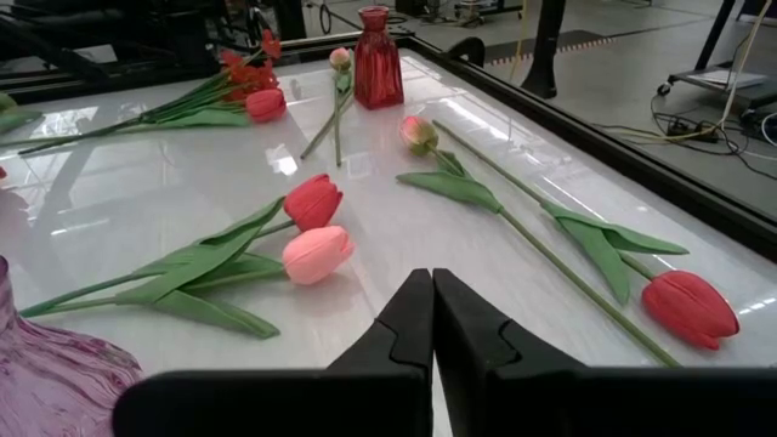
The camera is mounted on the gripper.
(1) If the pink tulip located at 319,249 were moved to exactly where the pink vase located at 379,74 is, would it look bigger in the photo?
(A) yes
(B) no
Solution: (B)
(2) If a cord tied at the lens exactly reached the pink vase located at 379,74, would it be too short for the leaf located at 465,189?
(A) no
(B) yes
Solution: (A)
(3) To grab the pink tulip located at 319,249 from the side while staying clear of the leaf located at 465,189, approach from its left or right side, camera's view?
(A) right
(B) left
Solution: (B)
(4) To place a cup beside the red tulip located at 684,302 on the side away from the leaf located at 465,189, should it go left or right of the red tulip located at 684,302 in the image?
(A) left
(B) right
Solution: (B)
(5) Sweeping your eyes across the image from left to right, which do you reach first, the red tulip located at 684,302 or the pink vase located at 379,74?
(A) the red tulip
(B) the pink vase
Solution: (B)
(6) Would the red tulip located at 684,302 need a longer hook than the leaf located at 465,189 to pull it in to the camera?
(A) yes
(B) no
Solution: (B)
